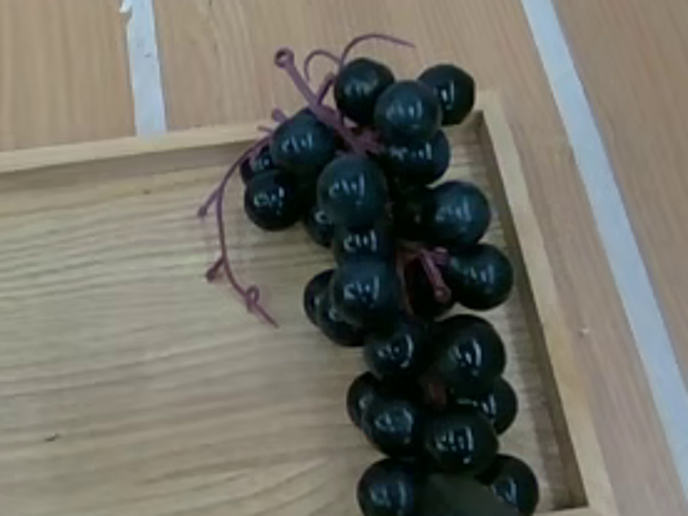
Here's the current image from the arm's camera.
- Which has more distance from the camera: the point at (220, 444) or the point at (669, 155)?
- The point at (669, 155)
- Tell me the distance from the camera to the grapes at (395, 292). Roughly is fine.
- ~283 mm
- Depth of the wooden tray at (33, 372) from the viewer? Roughly is fine.
- ~322 mm
- Depth to the point at (300, 190), please. Roughly is fine.
- ~318 mm
- Where along the depth axis is the point at (240, 73), counting from the camera? Roughly is fine.
- ~388 mm
- Is it the point at (569, 76) or the point at (462, 88) that's closer to the camera?
- The point at (462, 88)
- Would you say the point at (295, 215) sits under 600 mm away from the camera?
- Yes
